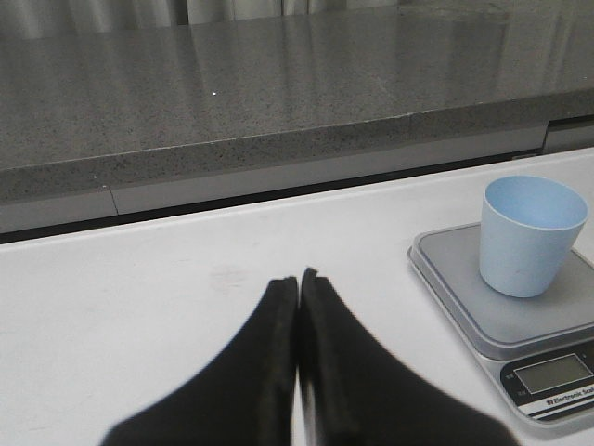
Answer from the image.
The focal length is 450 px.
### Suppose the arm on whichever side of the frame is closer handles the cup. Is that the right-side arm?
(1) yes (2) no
(1) yes

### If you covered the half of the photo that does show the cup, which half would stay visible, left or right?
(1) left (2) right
(1) left

